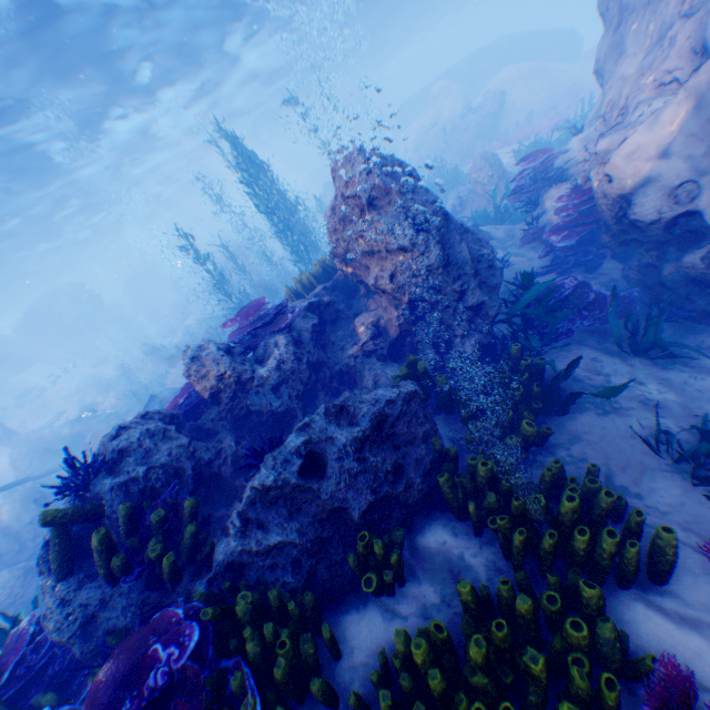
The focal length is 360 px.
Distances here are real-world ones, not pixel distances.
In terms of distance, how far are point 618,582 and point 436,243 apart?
4826 millimetres

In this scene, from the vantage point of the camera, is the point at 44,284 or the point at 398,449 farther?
the point at 44,284

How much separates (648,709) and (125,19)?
21.0 meters

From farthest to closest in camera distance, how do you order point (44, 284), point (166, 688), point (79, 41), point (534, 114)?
point (44, 284)
point (534, 114)
point (79, 41)
point (166, 688)

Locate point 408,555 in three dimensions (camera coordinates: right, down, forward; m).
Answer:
(0.60, 2.24, 3.97)

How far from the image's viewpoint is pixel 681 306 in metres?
6.42

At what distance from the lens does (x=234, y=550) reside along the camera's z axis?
3648mm

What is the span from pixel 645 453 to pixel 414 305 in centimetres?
404

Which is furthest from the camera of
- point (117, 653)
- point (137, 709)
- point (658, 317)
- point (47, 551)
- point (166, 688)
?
point (658, 317)

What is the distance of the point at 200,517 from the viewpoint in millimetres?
4480

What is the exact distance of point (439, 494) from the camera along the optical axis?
446 centimetres

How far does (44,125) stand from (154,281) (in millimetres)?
34095

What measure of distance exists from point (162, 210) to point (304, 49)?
32960 mm

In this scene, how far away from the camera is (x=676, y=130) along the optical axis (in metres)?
5.52

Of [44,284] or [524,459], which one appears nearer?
[524,459]

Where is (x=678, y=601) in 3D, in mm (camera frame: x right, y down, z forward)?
(2729, 2083, 2996)

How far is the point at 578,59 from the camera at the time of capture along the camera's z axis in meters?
33.5

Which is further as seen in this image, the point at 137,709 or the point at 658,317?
the point at 658,317

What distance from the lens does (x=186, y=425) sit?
573 centimetres

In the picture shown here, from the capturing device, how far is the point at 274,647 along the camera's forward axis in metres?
3.04

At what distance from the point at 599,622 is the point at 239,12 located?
24.7m

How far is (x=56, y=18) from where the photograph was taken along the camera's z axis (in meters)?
11.3

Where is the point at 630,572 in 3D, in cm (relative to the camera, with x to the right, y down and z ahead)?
(235, 186, 302)
